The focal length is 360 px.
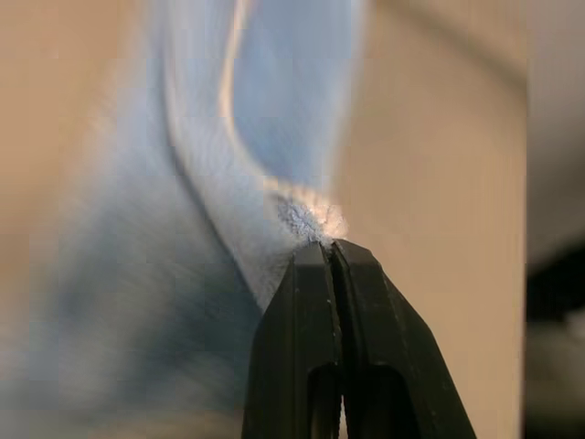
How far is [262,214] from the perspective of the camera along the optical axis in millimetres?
111

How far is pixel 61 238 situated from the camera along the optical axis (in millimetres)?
119

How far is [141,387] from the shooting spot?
10.0 cm

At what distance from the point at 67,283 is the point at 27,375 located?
0.087ft

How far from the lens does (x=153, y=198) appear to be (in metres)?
0.131

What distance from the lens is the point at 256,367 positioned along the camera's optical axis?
60 millimetres

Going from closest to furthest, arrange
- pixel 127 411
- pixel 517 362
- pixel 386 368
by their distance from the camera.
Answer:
1. pixel 386 368
2. pixel 127 411
3. pixel 517 362

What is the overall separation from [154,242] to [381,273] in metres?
0.081

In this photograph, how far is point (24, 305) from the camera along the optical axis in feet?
0.346

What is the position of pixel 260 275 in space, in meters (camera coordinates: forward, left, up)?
(0.107, 0.010, -0.016)

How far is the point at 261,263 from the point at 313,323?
0.046m

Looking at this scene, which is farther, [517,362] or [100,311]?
[517,362]

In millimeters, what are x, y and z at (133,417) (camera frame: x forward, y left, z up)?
(96, 43, -53)

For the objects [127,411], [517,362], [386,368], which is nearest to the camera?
[386,368]

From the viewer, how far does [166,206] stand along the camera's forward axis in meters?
0.129

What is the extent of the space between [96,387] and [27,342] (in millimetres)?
23

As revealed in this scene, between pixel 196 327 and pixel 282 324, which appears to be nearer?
pixel 282 324

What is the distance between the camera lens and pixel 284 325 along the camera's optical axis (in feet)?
0.211

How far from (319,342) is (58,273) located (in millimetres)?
94

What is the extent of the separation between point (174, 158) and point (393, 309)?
97 mm

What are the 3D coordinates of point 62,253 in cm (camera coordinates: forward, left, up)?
(11.6, 7.4, -1.1)

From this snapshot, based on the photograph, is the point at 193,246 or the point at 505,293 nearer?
the point at 193,246

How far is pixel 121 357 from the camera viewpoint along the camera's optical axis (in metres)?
0.103
